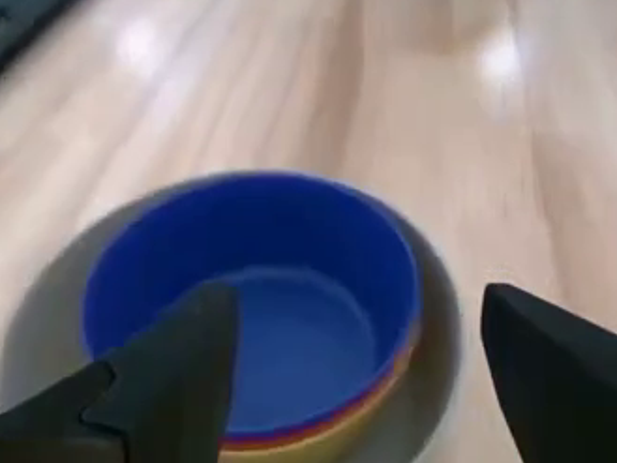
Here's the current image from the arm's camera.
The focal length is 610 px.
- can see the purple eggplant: No.
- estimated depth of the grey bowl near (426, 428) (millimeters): 173
